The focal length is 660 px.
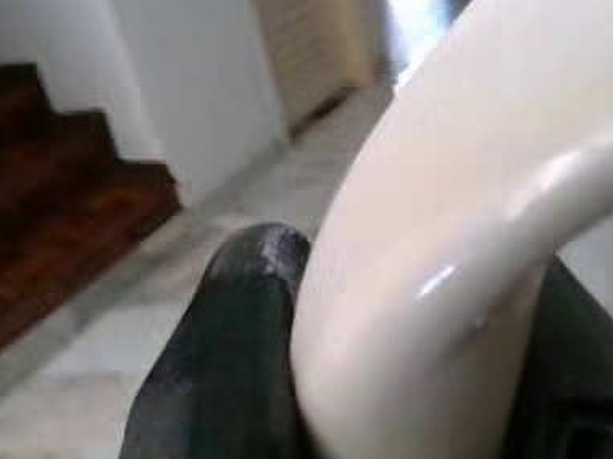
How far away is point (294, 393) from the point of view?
0.199ft

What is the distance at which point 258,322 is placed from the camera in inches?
2.55

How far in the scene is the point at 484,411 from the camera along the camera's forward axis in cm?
5.8

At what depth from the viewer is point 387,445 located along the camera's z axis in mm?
57

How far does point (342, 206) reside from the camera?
0.062 meters

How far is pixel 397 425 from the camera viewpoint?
56 millimetres
